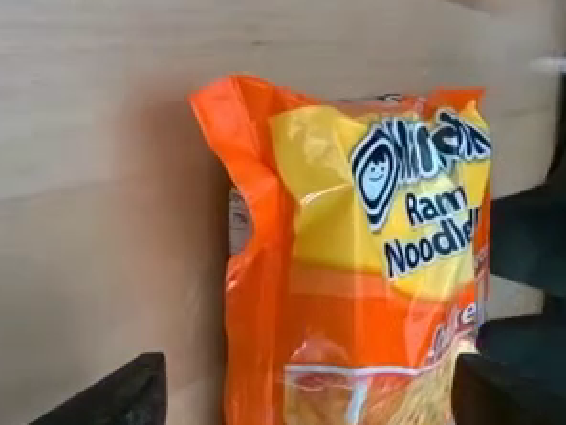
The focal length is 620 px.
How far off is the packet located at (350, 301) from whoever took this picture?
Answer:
4.7 inches.
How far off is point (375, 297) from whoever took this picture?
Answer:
4.9 inches.
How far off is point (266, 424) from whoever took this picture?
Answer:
4.9 inches.
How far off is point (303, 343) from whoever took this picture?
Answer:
4.8 inches.
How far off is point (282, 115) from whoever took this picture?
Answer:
4.6 inches.
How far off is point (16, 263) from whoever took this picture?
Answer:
3.6 inches.
